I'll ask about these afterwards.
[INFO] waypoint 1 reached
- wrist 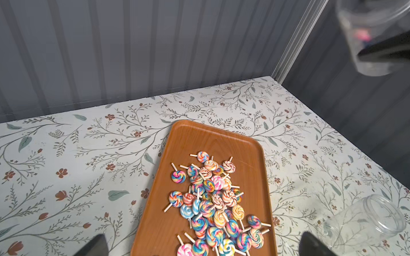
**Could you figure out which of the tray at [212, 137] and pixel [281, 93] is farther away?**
Pixel [281, 93].

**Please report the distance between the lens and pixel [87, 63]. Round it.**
About 0.38 m.

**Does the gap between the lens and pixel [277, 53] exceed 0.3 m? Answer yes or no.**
Yes.

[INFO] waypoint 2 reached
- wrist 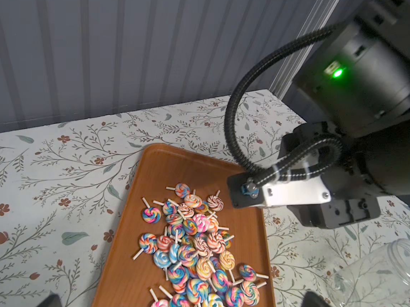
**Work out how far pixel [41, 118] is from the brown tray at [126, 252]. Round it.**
About 0.28 m.

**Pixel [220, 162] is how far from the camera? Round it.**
About 0.46 m.

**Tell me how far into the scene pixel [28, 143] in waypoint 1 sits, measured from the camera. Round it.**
About 0.34 m.

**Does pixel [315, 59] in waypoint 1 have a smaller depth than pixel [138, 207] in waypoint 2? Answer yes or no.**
No.

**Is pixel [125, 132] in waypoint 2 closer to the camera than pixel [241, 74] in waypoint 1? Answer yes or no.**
Yes.

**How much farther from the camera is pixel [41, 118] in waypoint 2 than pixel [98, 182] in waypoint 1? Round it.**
0.08 m.

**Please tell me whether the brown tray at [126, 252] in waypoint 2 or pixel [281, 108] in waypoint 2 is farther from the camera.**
Pixel [281, 108] in waypoint 2.

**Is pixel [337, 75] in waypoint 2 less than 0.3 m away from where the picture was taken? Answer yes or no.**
Yes.

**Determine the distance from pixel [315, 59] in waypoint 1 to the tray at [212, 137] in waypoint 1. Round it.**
About 0.50 m.

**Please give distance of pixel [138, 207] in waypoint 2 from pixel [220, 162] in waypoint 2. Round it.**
About 0.18 m.

